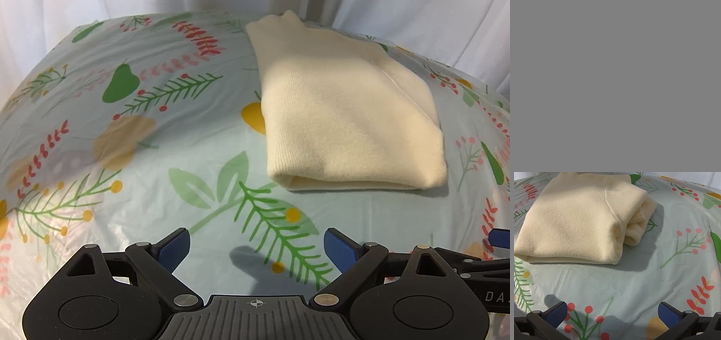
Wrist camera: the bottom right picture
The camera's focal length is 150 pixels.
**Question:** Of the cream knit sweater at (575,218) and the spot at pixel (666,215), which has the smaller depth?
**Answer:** The cream knit sweater at (575,218).

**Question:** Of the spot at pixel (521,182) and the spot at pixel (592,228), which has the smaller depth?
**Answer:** The spot at pixel (592,228).

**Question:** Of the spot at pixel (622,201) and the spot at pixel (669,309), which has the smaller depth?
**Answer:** The spot at pixel (669,309).

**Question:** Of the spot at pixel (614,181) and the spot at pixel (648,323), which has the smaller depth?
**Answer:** The spot at pixel (648,323).

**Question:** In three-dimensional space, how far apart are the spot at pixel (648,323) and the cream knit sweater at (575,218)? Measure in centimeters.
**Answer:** 19.5 centimeters.

